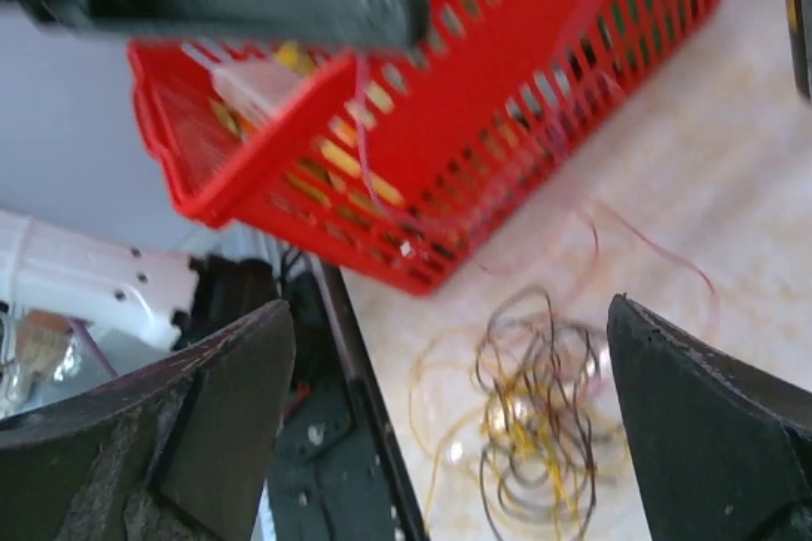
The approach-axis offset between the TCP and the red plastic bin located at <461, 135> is 9.7 in.
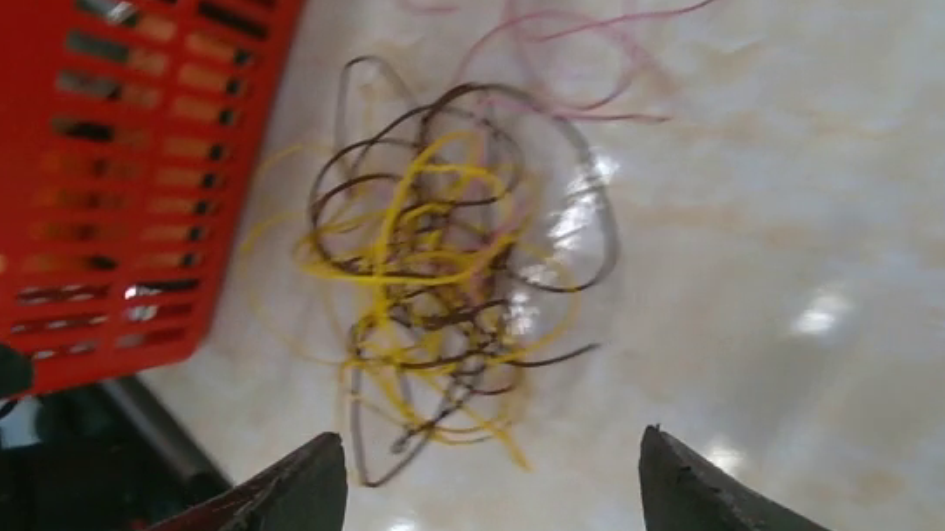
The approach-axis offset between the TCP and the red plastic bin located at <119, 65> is 7.3 in.
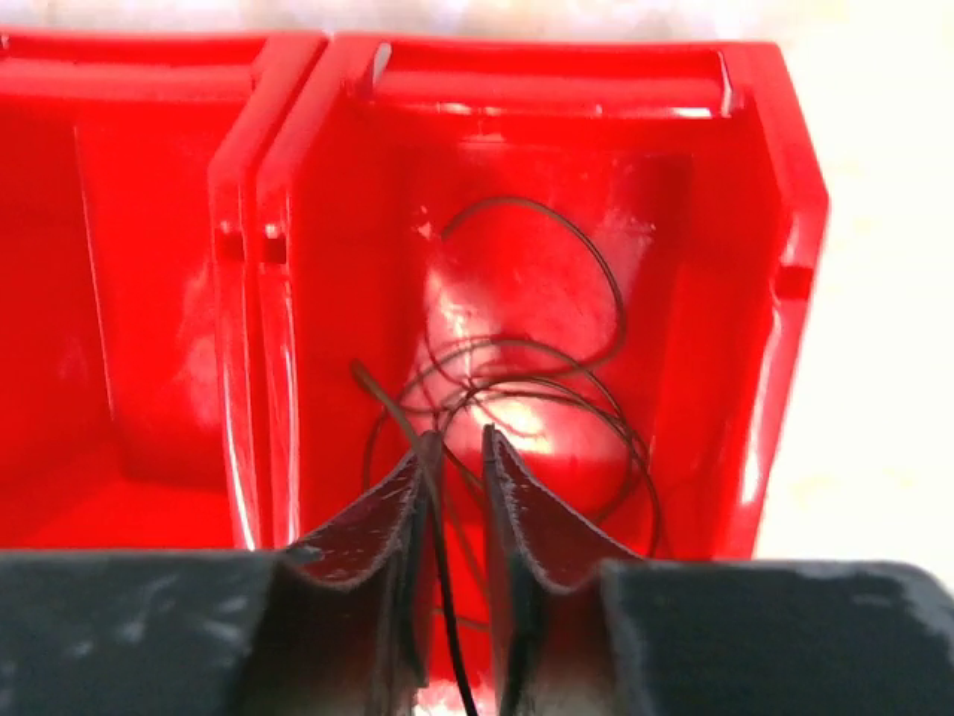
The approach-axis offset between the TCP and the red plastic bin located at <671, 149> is 3.1 in.
